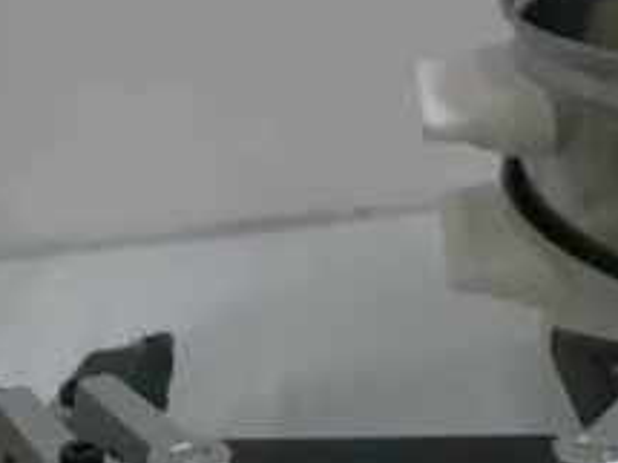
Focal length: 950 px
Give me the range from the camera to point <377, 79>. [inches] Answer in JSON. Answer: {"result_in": 27.0}
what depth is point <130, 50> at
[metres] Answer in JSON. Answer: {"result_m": 0.680}
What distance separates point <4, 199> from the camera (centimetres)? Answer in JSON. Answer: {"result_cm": 72.8}
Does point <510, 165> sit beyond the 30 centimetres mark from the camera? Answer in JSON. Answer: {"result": true}
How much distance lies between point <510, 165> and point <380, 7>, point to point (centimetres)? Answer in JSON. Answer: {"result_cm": 31.8}
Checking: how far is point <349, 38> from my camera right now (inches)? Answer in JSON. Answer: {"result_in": 26.5}
